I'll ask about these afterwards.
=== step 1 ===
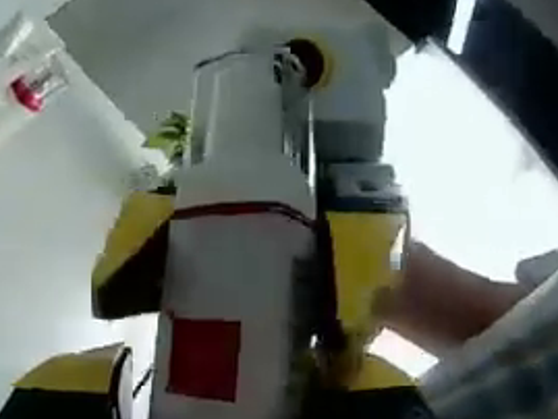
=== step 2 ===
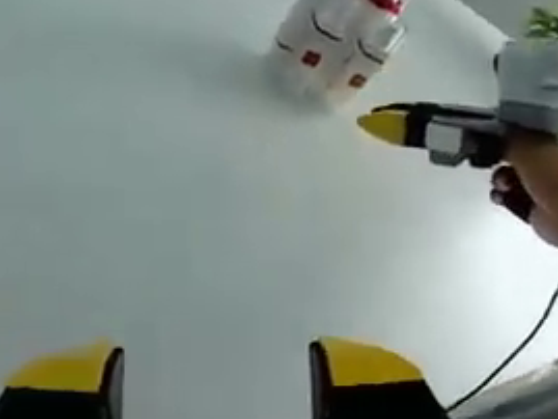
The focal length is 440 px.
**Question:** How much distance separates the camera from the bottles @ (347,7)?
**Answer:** About 352 mm

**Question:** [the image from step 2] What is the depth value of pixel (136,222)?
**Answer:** About 257 mm

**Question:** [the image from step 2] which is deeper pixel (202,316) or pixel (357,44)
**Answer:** Pixel (357,44)

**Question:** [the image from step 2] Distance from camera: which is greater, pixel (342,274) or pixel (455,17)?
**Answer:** Pixel (455,17)

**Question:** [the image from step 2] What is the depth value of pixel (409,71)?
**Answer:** About 627 mm

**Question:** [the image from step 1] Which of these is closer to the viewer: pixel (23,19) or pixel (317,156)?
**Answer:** Pixel (317,156)

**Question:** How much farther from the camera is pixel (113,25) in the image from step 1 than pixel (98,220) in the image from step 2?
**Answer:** 2792 mm

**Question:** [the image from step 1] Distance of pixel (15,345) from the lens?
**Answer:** About 331 mm

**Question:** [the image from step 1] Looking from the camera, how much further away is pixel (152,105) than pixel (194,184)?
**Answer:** About 2774 mm

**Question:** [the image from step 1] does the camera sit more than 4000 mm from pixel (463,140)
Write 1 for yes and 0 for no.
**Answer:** 0

